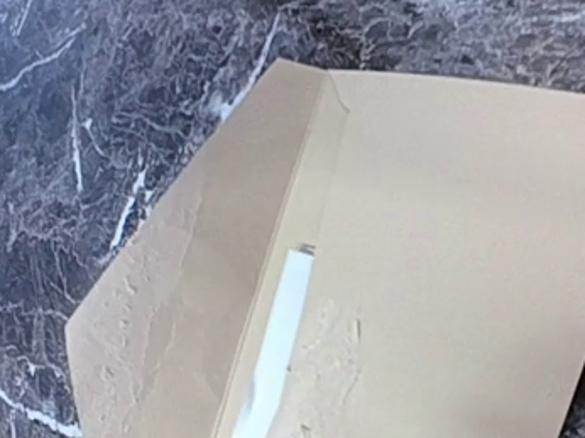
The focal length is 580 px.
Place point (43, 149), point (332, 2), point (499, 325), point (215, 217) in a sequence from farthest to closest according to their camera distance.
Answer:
1. point (43, 149)
2. point (332, 2)
3. point (215, 217)
4. point (499, 325)

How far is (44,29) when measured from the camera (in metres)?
0.419

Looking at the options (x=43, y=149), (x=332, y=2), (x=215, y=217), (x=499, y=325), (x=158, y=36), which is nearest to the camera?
(x=499, y=325)

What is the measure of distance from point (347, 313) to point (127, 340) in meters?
0.073

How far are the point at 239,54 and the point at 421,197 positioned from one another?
0.385 feet

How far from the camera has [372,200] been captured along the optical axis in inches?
6.77

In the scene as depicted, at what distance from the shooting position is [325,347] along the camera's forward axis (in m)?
0.168

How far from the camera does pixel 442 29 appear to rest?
0.583 ft

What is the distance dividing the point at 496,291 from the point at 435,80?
0.226 ft

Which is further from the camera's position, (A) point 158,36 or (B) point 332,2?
(A) point 158,36

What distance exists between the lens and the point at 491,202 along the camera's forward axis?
14.8cm

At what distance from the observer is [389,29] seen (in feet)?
0.629

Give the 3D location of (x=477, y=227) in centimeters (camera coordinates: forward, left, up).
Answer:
(14.9, -4.9, -0.2)

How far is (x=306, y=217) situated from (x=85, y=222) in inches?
5.96

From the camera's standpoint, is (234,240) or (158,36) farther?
(158,36)

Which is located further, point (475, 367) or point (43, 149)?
point (43, 149)

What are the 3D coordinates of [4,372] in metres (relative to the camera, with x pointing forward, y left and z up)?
(0.322, 0.181, -0.089)

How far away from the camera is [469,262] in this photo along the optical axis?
0.485 ft

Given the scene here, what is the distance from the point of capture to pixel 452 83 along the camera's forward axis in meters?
0.167

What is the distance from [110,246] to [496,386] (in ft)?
0.636

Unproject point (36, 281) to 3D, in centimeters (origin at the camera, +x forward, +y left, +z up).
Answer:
(31.4, 14.9, -3.2)

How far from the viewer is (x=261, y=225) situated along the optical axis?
0.194 metres

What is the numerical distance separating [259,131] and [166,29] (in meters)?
0.132
